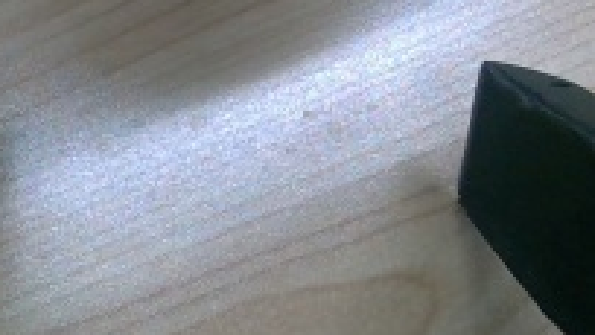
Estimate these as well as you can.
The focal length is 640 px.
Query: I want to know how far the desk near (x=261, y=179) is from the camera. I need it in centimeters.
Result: 11.3
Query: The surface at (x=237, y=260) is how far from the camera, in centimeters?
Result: 10.8
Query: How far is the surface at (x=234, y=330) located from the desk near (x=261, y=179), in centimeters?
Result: 2.6
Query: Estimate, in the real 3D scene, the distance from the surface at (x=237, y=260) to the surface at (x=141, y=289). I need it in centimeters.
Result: 1.7
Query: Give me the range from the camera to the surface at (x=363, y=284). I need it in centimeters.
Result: 11.1
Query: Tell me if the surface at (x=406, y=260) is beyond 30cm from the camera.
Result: No
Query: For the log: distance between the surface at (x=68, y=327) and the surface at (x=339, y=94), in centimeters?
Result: 6.3
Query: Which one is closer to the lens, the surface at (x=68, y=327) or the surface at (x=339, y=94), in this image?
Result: surface at (x=68, y=327)
